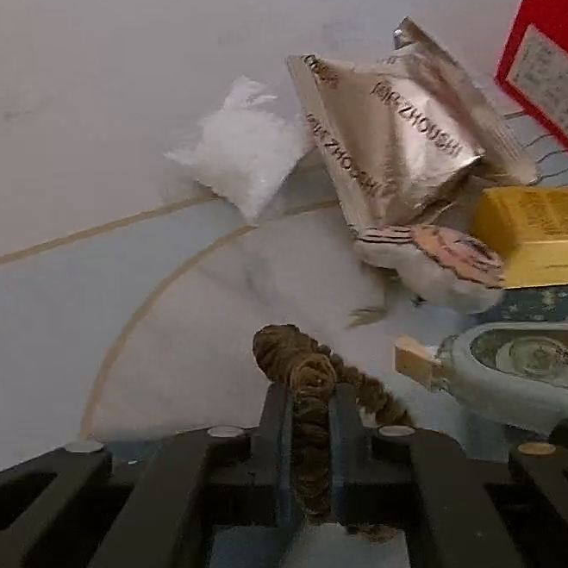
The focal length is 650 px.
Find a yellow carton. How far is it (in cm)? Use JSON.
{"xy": [556, 237], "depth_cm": 24.0}
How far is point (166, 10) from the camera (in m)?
0.359
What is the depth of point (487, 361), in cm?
19.0
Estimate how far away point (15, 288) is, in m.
0.221
